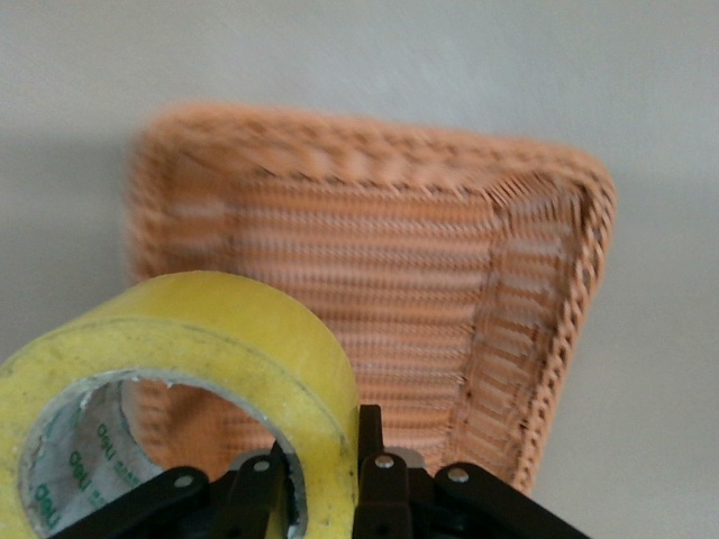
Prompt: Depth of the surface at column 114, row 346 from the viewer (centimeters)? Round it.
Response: 11 centimeters.

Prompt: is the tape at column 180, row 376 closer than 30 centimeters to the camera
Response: Yes.

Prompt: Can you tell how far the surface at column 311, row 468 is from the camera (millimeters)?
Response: 120 millimeters.

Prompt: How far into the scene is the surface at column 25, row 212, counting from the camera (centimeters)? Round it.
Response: 25 centimeters.

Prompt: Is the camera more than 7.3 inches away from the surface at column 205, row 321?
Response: No.

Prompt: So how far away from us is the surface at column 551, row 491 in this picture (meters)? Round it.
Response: 0.37 meters.

